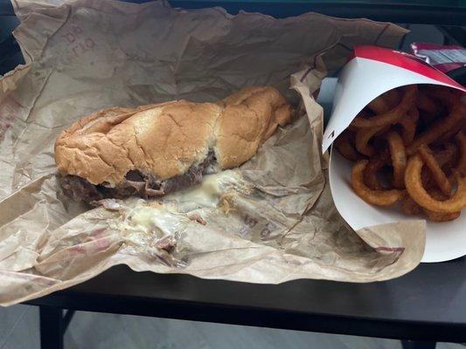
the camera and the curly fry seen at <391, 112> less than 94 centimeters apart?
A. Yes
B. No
A
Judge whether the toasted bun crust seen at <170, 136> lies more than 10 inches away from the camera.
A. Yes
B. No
A
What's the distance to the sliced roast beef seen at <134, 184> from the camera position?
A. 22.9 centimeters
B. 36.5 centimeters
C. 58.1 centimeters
C
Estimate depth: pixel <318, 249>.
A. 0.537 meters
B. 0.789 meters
A
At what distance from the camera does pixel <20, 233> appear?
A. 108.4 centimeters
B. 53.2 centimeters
B
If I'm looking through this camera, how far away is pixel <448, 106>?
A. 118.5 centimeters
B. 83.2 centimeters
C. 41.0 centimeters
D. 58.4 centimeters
D
